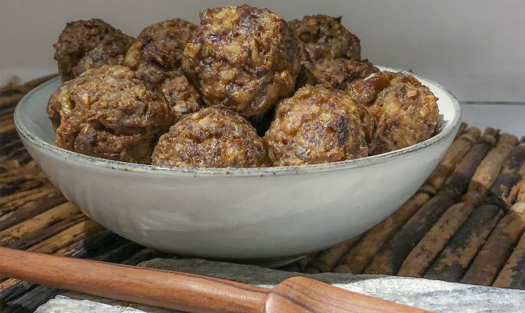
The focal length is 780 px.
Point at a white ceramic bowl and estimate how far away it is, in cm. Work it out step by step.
Position in the image: (234, 193)
Opposite edges: (50, 179), (411, 193)
Size in pixels = √((411 - 50)² + (193 - 179)²) = 361 px
True size ≈ 13.1 cm
Depth = focal length × true size / size in pixels = 780 × 13.1 / 361 = 28.3 cm
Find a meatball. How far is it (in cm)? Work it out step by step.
Position in the image: (110, 115)
Opposite edges: (48, 106), (172, 123)
Size in pixels = √((172 - 48)² + (123 - 106)²) = 125 px
True size ≈ 4.8 cm
Depth = focal length × true size / size in pixels = 780 × 4.8 / 125 = 30.0 cm
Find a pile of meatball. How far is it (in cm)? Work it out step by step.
Position in the image: (233, 93)
Opposite edges: (59, 87), (436, 99)
Size in pixels = √((436 - 59)² + (99 - 87)²) = 377 px
True size ≈ 14.8 cm
Depth = focal length × true size / size in pixels = 780 × 14.8 / 377 = 30.6 cm
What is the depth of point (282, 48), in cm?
30.6
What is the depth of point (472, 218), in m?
0.367
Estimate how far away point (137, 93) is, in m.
0.301
